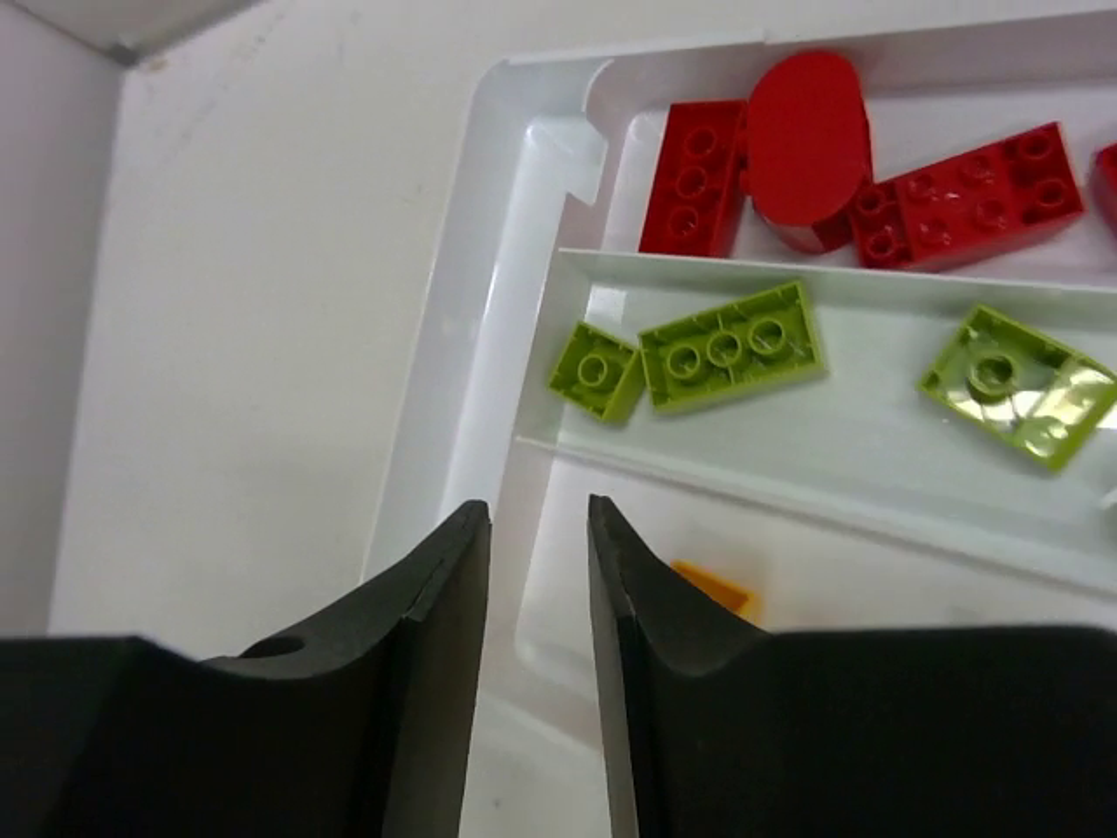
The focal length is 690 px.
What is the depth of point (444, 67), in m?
0.38
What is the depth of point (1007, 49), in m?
0.21
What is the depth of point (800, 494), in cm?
25.2
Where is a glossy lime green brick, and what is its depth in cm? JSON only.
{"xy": [1034, 391], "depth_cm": 20.2}
